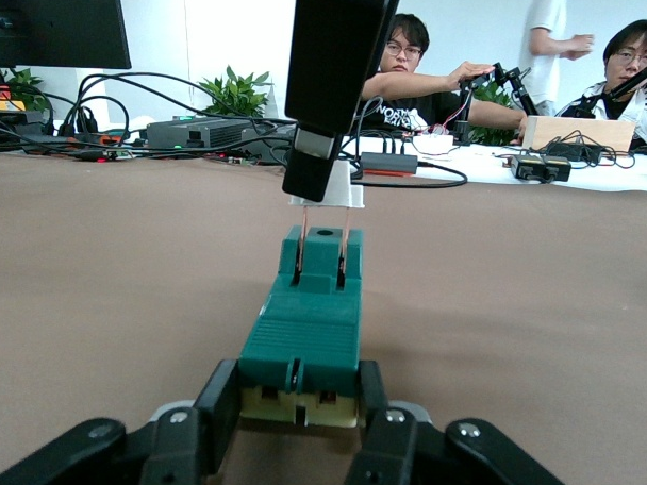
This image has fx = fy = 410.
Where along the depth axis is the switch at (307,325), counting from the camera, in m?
0.168 metres

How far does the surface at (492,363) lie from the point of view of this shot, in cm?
19.7 centimetres

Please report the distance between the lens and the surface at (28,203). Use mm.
423 millimetres

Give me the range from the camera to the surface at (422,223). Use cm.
41.4 centimetres

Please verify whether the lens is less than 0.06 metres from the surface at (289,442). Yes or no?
no

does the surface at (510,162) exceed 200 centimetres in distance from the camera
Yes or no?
no

